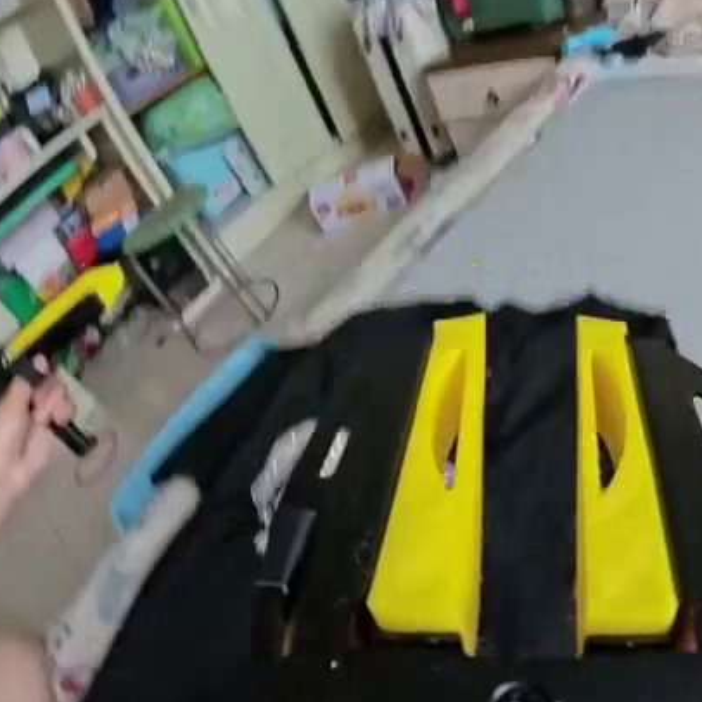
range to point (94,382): 2276mm
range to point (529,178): 740mm
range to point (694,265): 441mm
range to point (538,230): 624mm
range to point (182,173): 2174mm
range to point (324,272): 1855mm
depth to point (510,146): 874mm
